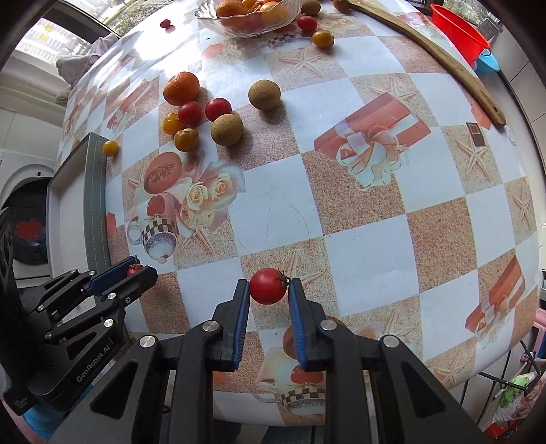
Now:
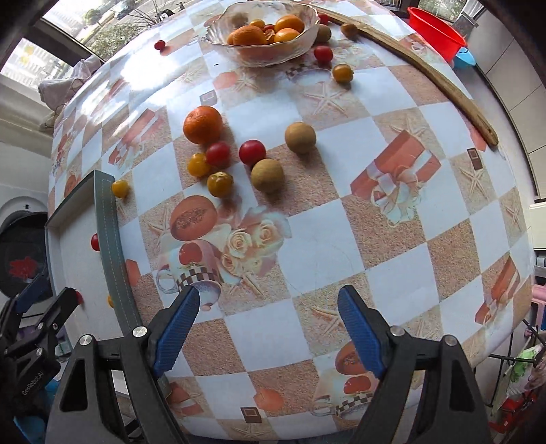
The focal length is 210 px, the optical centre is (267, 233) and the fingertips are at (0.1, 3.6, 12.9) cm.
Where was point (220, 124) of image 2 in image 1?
[197, 87]
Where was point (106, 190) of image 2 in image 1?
[99, 150]
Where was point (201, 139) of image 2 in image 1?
[176, 100]
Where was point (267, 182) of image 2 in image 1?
[222, 134]
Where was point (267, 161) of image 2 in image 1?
[226, 115]
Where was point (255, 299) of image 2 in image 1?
[205, 254]
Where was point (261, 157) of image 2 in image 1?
[224, 113]
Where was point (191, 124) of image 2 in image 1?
[167, 87]
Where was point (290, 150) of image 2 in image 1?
[255, 107]
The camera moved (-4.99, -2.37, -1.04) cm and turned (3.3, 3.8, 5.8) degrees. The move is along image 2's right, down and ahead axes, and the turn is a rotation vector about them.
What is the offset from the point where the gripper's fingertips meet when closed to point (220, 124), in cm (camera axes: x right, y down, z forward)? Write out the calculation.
Same point in image 1: (197, 87)
Lens distortion: too large to triangulate
Depth ≈ 16.9 cm
Right of the camera ≈ -4.2 cm
Down from the camera ≈ -9.9 cm
Offset = (right, down, depth) - fingertips = (-4.2, -9.9, 16.9) - (0.1, 3.6, 12.9) = (-4.3, -13.5, 4.0) cm
Would closing now pinch that exact spot? no
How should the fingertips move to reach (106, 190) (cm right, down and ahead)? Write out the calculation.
Same point in image 1: (99, 150)
Lens distortion: too large to triangulate
Depth ≈ 19.6 cm
Right of the camera ≈ -19.5 cm
Down from the camera ≈ -5.2 cm
Offset = (right, down, depth) - fingertips = (-19.5, -5.2, 19.6) - (0.1, 3.6, 12.9) = (-19.6, -8.8, 6.7) cm
Would closing now pinch that exact spot? no
